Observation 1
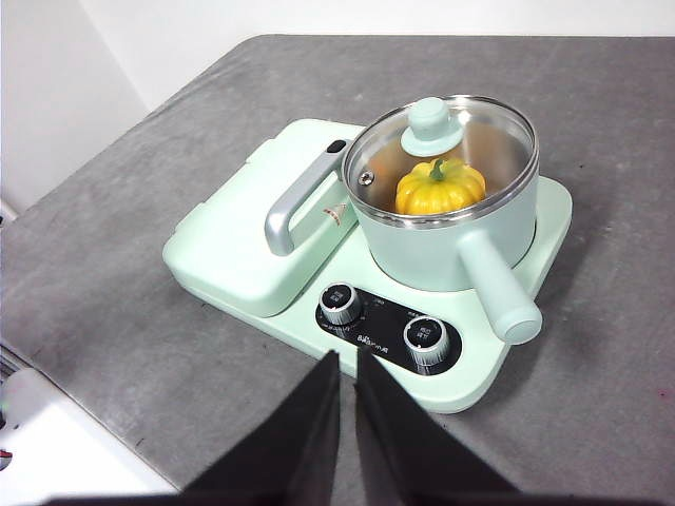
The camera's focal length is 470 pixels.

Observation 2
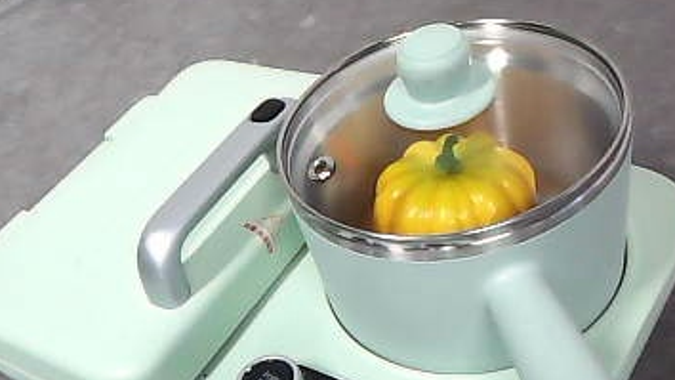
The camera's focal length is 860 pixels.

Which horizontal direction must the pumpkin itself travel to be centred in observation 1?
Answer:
Left
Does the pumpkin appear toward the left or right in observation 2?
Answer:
Right
